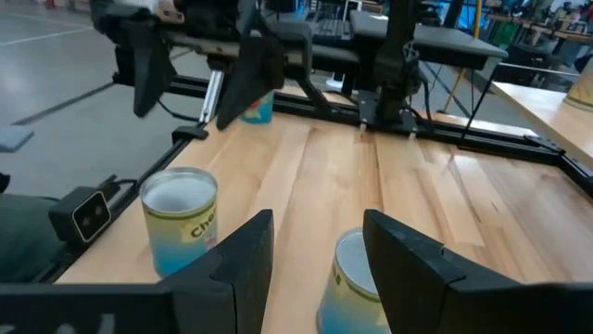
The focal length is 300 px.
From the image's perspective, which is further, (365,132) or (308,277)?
(365,132)

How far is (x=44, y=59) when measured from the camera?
249.5 centimetres

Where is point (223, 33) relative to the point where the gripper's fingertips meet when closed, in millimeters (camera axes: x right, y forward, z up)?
(-70, 144, 134)

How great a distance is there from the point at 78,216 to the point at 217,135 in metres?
0.288

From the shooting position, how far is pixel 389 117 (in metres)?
0.649

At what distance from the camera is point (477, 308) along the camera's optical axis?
0.051 m

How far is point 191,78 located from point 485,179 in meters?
0.672

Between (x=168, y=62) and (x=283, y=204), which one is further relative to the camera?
(x=283, y=204)

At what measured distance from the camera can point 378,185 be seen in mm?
487

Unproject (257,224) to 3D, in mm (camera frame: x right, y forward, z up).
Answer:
(-11, 90, -17)

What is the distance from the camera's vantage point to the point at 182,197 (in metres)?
0.265

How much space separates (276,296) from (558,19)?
5.019m

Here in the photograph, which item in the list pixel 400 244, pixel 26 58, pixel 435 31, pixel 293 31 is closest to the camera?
pixel 400 244

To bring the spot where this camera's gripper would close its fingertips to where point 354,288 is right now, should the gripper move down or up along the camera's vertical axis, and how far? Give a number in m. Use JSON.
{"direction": "down", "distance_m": 0.066}

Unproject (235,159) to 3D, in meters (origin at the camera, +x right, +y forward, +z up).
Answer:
(-0.097, 0.498, 0.018)

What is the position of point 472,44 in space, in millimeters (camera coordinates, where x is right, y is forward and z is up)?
(555, 925, 388)

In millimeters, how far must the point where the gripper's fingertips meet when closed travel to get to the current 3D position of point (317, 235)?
277

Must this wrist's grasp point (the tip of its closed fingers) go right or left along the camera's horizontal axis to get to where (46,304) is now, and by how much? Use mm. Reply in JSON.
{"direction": "left", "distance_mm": 40}

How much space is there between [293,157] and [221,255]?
1.502ft

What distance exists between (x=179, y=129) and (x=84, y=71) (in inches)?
96.22

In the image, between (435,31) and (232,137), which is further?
(435,31)

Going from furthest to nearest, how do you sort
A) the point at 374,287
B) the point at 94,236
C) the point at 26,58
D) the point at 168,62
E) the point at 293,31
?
the point at 26,58
the point at 94,236
the point at 168,62
the point at 293,31
the point at 374,287

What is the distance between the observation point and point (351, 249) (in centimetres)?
23.8

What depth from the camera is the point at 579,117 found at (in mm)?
443

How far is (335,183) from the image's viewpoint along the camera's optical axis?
47.7 centimetres

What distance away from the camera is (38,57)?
2497mm

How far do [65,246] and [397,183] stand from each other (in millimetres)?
459
